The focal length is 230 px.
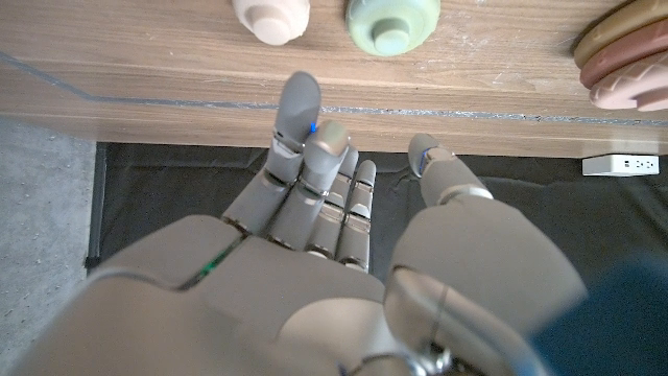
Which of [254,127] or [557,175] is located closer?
[254,127]

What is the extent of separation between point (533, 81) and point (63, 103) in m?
0.629

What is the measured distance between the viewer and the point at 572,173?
2.180 feet

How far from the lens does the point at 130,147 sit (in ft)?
1.839

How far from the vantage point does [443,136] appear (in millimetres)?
471

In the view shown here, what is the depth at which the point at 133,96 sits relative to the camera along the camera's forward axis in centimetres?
31.4

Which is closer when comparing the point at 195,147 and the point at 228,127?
the point at 228,127

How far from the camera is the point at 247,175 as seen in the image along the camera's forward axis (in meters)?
0.576

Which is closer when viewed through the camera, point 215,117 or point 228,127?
point 215,117

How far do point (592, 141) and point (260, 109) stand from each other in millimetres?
680

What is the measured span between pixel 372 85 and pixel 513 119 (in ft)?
0.864

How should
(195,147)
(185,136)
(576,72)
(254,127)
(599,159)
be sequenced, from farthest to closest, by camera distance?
(599,159)
(195,147)
(185,136)
(254,127)
(576,72)

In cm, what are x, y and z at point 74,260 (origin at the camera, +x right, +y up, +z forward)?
(-59.9, -13.5, 53.1)

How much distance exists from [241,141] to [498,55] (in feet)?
1.558

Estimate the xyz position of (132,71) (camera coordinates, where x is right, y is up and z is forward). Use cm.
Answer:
(-22.4, 12.5, 25.3)

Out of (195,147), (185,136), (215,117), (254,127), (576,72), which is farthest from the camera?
(195,147)

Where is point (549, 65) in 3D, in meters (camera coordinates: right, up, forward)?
(0.214, 0.122, 0.235)

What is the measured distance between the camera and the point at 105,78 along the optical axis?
269mm

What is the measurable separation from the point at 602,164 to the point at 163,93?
99.2 cm

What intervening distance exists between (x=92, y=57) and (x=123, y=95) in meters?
0.089

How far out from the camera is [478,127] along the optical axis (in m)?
0.419

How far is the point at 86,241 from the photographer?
556 millimetres

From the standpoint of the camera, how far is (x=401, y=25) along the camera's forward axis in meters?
0.156
